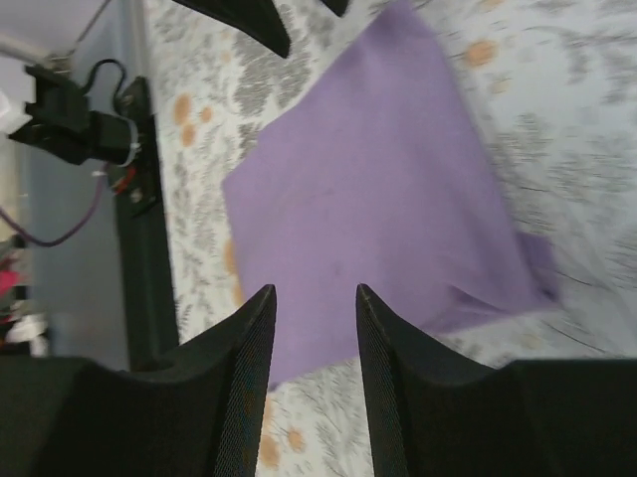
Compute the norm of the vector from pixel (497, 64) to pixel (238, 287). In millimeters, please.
293 mm
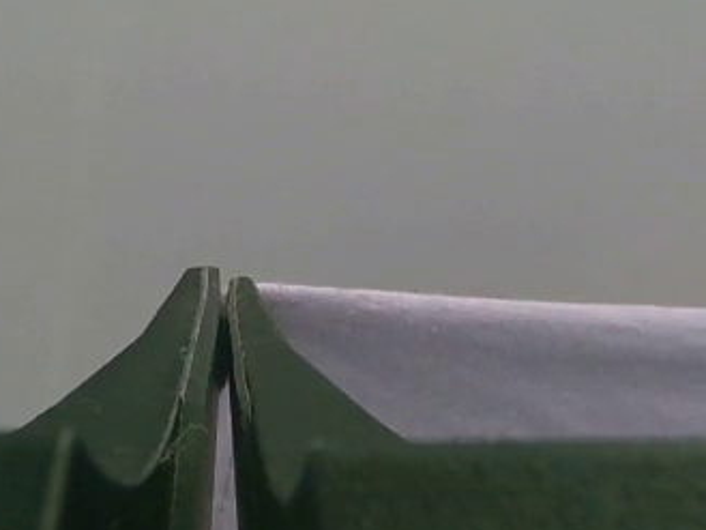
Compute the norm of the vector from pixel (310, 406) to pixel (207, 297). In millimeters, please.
45 mm
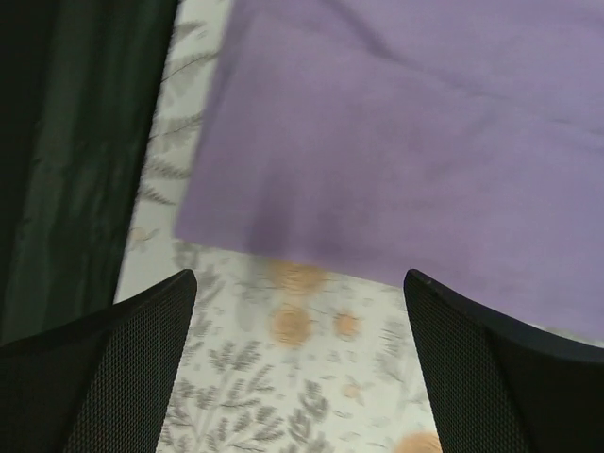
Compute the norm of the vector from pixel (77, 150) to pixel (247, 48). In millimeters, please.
124 mm
